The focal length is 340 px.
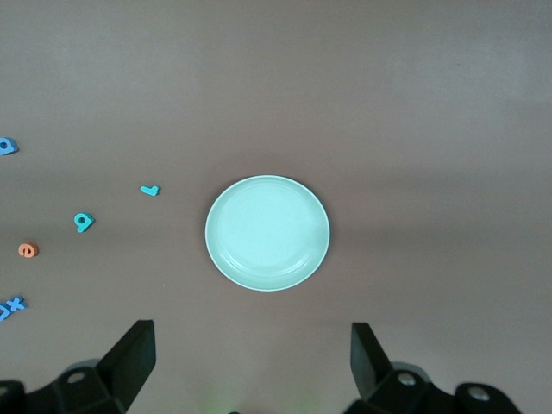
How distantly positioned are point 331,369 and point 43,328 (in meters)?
0.541

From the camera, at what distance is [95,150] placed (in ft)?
1.688

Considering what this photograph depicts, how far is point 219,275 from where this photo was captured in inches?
22.77

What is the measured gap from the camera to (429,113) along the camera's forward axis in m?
0.503

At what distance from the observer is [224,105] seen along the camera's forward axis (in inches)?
19.58

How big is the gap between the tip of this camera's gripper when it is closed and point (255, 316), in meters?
0.459

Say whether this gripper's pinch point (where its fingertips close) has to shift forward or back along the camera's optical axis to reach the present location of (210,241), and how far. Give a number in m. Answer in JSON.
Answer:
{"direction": "forward", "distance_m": 0.375}

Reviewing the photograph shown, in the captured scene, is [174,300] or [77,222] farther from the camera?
[174,300]

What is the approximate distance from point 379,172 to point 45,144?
0.522m

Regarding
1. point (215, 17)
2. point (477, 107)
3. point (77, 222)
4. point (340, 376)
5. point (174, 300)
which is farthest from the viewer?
point (340, 376)

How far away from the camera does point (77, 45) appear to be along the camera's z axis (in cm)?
47.2

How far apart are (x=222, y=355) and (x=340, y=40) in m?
0.572

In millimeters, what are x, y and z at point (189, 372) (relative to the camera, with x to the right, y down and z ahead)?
(-170, 314, 636)

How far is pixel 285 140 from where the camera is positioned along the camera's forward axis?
1.681 feet

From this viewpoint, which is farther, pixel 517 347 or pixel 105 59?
pixel 517 347

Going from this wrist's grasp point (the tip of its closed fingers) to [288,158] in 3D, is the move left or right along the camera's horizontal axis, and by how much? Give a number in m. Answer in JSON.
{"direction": "right", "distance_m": 0.027}

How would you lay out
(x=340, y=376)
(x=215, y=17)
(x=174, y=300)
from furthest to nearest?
(x=340, y=376)
(x=174, y=300)
(x=215, y=17)

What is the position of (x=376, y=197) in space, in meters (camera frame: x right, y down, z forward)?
(0.159, -0.018, 0.539)

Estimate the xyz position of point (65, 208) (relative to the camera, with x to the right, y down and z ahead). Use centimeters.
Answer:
(-34.7, 0.0, 54.1)

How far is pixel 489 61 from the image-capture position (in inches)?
18.99

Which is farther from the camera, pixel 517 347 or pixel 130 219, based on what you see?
pixel 517 347

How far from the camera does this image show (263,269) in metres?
0.569

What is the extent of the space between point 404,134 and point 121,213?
46.9 centimetres

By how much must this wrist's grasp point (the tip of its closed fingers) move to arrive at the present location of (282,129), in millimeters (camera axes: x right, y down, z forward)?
(17, -179, 344)

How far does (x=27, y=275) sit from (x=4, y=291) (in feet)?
0.179

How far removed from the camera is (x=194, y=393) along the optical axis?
651 millimetres

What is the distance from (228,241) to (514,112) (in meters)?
0.488
